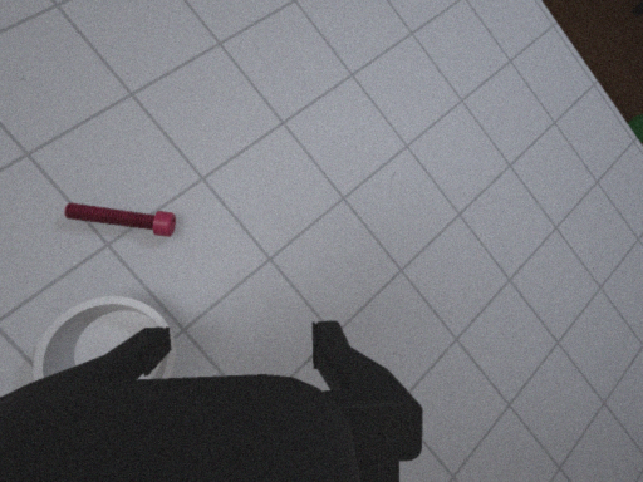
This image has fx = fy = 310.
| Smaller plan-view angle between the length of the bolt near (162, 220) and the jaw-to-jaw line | 8 deg |
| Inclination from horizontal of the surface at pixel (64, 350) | 71 deg |
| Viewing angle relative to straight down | 15 deg |
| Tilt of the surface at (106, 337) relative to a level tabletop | 0 deg |
